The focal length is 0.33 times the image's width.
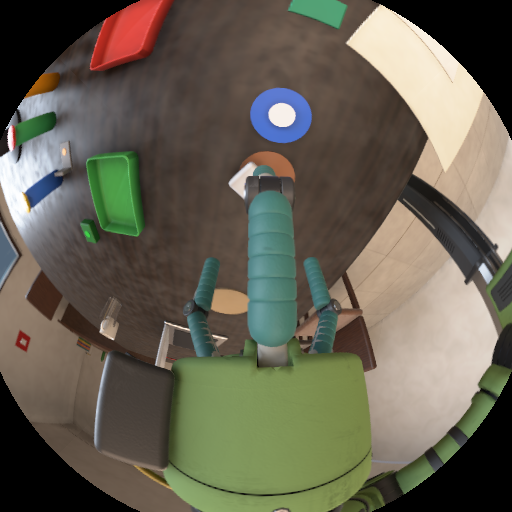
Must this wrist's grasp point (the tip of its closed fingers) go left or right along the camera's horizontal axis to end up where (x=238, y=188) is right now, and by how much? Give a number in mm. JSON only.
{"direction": "left", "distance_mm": 26}

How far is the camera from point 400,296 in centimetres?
198.6

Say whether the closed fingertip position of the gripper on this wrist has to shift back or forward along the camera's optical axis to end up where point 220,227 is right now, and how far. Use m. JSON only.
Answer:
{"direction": "forward", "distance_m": 0.115}

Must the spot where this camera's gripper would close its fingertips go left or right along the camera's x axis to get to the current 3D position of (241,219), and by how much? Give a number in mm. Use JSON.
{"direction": "left", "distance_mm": 26}

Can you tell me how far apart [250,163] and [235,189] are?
1.41 inches

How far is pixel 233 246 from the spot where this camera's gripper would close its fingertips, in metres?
0.15

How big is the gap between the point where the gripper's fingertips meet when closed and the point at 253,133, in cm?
12.8

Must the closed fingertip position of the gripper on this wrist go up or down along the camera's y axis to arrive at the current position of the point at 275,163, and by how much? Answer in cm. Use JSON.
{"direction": "up", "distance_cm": 9.7}

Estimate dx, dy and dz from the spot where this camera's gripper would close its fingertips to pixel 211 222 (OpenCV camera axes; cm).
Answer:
(-7.0, -3.8, 10.8)

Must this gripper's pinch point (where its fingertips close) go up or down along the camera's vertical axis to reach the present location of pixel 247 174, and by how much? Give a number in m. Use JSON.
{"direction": "up", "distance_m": 0.080}

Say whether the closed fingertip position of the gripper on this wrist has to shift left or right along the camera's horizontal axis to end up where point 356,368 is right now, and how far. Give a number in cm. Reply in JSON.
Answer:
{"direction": "right", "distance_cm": 2.5}

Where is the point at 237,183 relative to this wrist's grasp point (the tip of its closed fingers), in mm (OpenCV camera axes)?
(-26, -72, 50)

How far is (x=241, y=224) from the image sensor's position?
24.2 centimetres

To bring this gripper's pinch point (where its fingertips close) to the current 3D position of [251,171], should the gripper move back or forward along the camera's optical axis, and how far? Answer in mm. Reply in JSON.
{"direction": "forward", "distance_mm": 40}

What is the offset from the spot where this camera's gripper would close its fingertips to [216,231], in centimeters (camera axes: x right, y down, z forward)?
(-6.5, -2.6, 12.0)

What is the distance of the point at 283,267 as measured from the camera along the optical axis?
43 mm

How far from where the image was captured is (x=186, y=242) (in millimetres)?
265

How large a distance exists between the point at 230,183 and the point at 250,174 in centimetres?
2.6

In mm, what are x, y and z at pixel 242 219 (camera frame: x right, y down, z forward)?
(-19, -52, 236)
